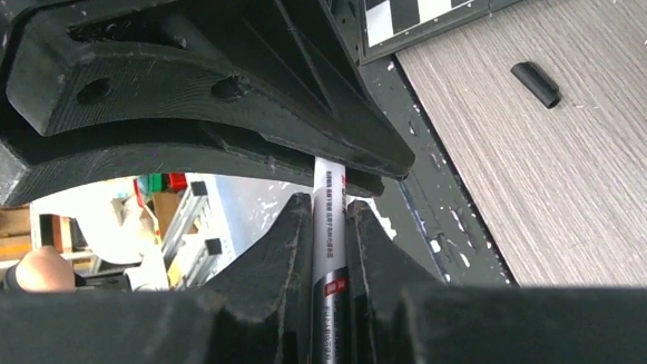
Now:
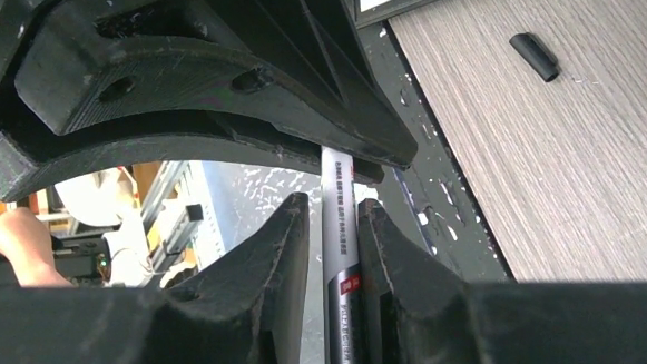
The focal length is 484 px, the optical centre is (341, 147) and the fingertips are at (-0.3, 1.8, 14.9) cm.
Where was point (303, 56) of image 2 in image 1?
[292, 71]
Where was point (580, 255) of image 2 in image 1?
[591, 278]
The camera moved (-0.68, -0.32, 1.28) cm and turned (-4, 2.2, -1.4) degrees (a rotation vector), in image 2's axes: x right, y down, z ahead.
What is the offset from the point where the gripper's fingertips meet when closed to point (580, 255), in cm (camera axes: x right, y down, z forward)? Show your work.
Match in image 1: (591, 278)
Lens distortion: small
Without the rotation = (591, 278) rotated by (4, -2.2, 1.4) degrees = (561, 246)
Shift in x = 561 - 580 = -19 px
Pixels from centre = 561 - 341 = 220 px
Depth = (focal length * move right - pixels from centre * move ahead) / shift = (484 * (-0.68) - 220 * 1.28) / (-19) = (-329.12 - 281.6) / (-19) = -610.72 / (-19) = 32.1 cm
Right of the camera ≈ 16.1 cm
Down from the camera ≈ 7.3 cm
Offset = (right, down, depth) - fingertips = (16.1, 7.3, 32.1) - (-0.3, 1.8, 14.9) = (16.4, 5.5, 17.2) cm
Would closing now pinch that exact spot? no
